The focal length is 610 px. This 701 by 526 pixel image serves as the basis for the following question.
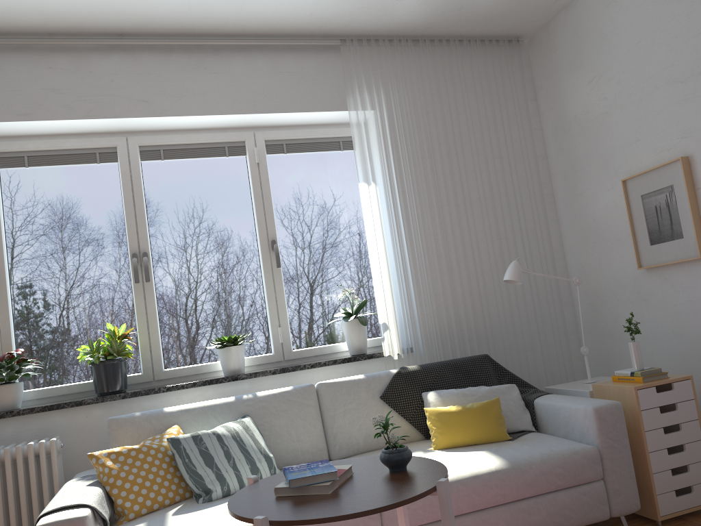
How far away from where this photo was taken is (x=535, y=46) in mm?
4170

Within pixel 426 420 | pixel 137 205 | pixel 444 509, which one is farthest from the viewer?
pixel 137 205

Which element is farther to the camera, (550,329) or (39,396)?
(550,329)

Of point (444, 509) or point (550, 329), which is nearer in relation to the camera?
point (444, 509)

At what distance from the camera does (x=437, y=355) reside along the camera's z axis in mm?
3666

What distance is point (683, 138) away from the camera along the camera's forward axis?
311 centimetres

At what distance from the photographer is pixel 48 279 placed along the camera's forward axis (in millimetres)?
3428

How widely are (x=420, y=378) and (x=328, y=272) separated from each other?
0.97m

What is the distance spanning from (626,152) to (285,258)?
2.12m

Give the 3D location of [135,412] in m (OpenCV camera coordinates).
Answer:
(-1.15, 0.74, 3.23)

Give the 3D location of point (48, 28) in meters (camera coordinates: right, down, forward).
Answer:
(-1.61, -1.31, 3.24)

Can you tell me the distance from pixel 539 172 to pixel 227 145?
2066 mm

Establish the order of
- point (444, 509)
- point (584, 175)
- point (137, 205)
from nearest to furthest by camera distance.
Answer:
point (444, 509), point (137, 205), point (584, 175)

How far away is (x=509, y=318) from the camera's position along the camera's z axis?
3844 mm

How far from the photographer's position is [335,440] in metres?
3.11

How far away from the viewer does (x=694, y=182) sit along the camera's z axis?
3073mm

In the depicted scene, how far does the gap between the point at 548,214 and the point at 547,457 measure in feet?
6.47

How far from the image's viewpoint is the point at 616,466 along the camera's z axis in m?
2.70

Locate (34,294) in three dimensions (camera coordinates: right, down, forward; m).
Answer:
(-1.77, 0.11, 3.40)

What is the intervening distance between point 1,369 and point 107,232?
3.04ft

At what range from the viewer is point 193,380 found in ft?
11.5

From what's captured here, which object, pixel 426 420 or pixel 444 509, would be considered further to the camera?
pixel 426 420

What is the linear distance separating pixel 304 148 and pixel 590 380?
2.24 meters
